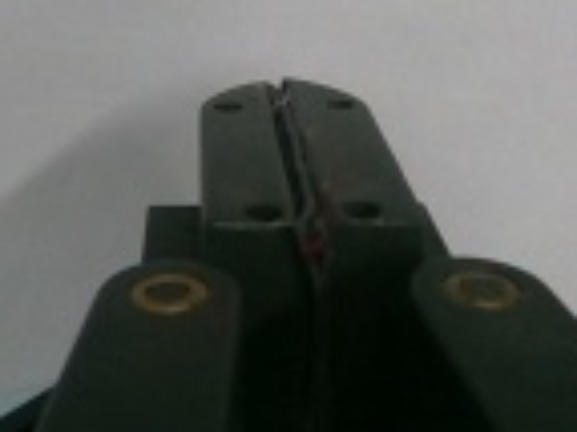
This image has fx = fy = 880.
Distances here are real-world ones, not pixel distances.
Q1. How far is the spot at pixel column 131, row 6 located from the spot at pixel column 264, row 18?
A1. Approx. 1.8 centimetres

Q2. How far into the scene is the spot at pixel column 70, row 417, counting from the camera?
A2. Approx. 6.1 centimetres

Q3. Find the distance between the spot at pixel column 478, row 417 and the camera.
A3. Approx. 6.5 centimetres

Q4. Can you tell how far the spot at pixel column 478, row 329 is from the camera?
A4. Approx. 7.3 centimetres

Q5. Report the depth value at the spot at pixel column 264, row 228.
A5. Approx. 8.2 centimetres

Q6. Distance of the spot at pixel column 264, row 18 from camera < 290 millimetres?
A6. Yes

